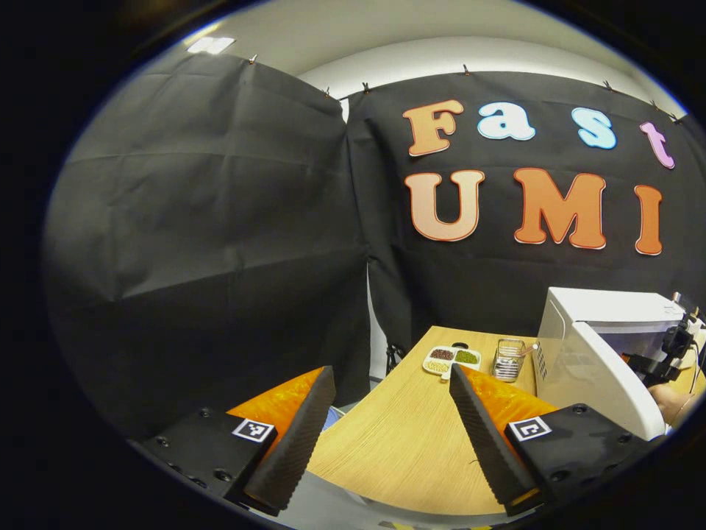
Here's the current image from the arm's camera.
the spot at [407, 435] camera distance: 329 mm.
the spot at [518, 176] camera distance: 629 mm.
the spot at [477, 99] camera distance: 660 mm.
